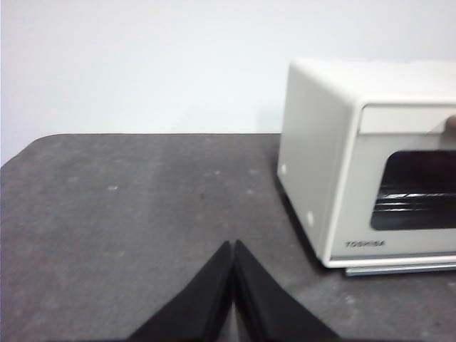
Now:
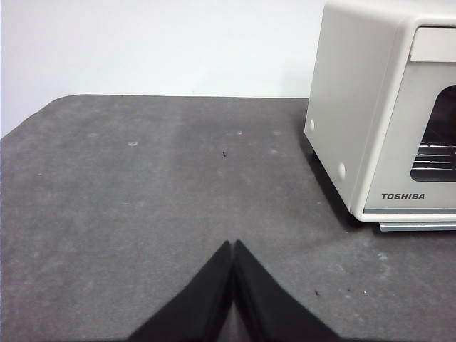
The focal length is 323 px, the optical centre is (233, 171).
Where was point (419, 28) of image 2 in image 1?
[364, 107]
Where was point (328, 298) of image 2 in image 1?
out of view
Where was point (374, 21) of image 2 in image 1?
[330, 93]
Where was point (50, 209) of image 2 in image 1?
[32, 262]
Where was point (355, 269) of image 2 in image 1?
[324, 315]
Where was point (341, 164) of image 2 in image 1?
[309, 212]
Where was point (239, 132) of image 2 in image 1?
[217, 172]
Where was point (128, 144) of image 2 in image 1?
[109, 188]
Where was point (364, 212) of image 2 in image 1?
[331, 259]
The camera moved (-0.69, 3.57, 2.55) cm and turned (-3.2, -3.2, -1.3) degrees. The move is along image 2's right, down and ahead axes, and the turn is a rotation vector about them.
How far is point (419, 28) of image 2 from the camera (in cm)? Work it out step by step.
Same point in image 1: (364, 107)
Lens distortion: small
Corrected for the turn = (364, 107) rotated by (3.2, 3.2, 1.3) degrees = (389, 89)
Parallax in y = 89 - 28 = 61 px
Pixels from centre = 89 - 171 = -82 px
Depth = (focal length * move down - pixels from centre * move ahead) / parallax = (323 * 3.57 - (-82) * 2.55) / 61 = (1153.11 - (-209.1)) / 61 = 1362.21 / 61 = 22.3 cm
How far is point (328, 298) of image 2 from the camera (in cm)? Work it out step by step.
Same point in image 1: out of view, so can't triangulate
Depth by eye ≈ 26.5 cm
